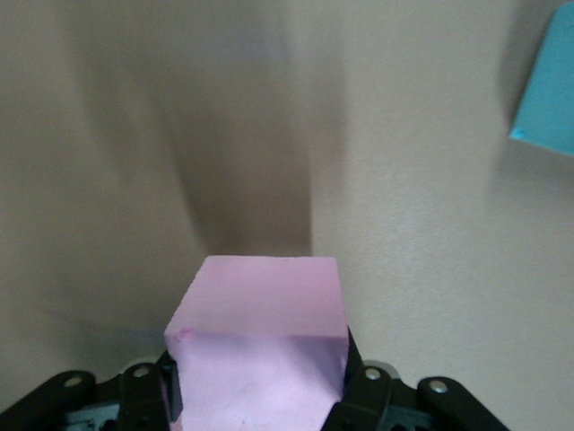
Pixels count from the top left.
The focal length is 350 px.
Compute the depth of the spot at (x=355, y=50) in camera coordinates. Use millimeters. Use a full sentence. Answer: In camera coordinates, the spot at (x=355, y=50) has a depth of 177mm.
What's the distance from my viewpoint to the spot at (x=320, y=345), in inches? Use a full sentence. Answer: The spot at (x=320, y=345) appears at a camera distance of 4.5in.
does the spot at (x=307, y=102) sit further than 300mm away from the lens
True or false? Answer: False
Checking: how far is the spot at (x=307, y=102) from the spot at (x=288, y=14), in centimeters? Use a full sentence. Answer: The spot at (x=288, y=14) lies at a distance from the spot at (x=307, y=102) of about 4.4cm.
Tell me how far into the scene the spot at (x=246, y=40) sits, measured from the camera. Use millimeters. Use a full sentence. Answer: Measured from the camera, the spot at (x=246, y=40) is 180mm away.
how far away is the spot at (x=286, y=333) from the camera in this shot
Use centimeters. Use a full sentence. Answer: The depth of the spot at (x=286, y=333) is 11.6cm.
